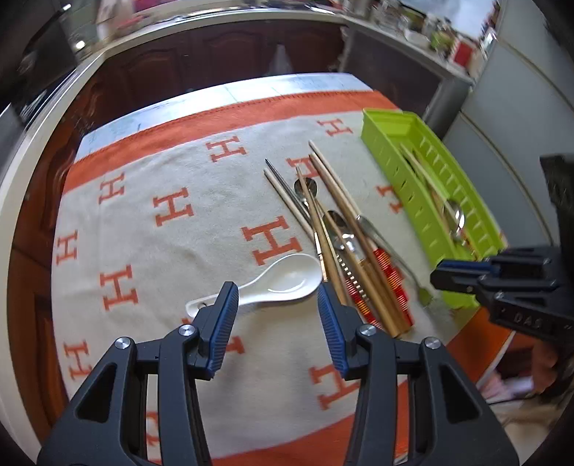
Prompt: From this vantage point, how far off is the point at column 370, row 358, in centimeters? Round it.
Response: approximately 6 cm

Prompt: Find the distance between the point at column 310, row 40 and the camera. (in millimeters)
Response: approximately 768 mm

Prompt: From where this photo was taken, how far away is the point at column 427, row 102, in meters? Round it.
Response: approximately 0.60 m

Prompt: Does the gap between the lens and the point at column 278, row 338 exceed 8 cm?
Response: yes

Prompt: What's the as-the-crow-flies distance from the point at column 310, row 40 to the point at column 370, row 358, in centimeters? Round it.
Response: approximately 118 cm

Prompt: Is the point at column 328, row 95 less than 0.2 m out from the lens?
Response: no

